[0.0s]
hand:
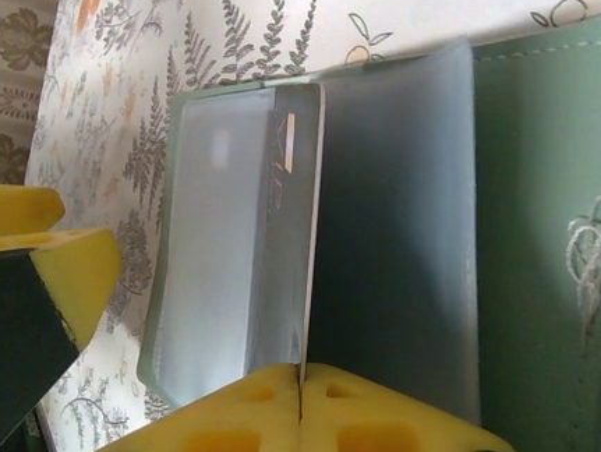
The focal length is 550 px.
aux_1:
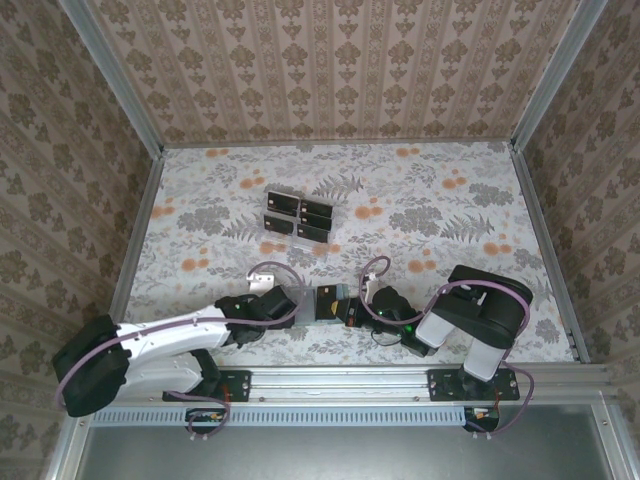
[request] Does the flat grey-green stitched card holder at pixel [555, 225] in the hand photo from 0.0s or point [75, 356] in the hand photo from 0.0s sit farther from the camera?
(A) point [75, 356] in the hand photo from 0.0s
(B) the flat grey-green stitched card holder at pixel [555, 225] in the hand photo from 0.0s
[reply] A
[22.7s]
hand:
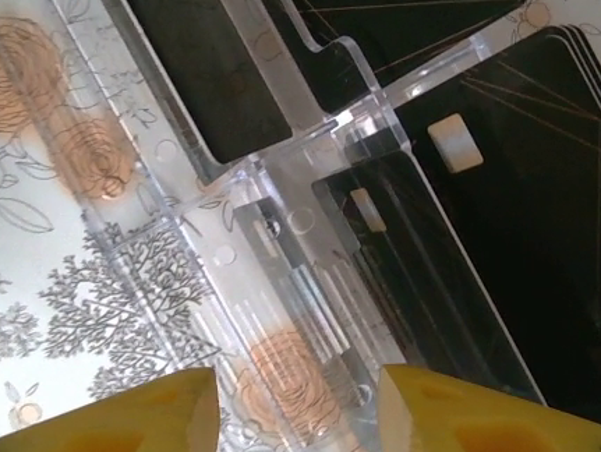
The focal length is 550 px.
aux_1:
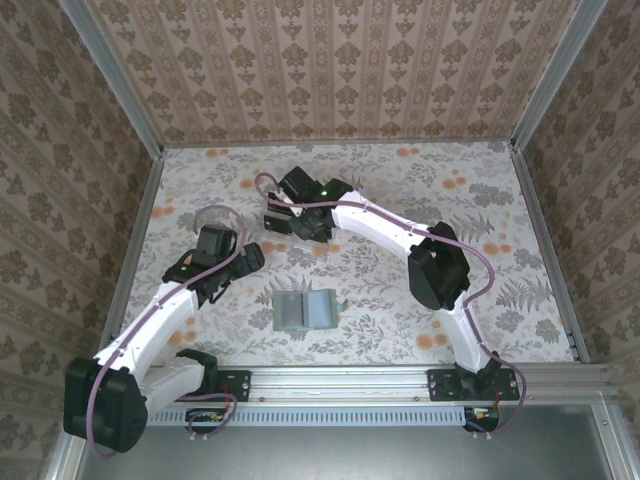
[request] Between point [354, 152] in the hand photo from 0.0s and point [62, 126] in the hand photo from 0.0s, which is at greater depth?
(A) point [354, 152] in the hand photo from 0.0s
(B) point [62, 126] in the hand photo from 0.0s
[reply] B
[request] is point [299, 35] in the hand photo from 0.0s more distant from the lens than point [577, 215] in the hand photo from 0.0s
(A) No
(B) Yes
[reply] B
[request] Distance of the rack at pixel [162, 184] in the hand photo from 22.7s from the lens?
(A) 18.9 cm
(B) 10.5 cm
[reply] A
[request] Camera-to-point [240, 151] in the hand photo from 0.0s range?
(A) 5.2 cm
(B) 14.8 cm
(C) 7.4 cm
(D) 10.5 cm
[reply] B
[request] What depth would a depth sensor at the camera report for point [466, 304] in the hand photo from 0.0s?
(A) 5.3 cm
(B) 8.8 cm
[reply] B
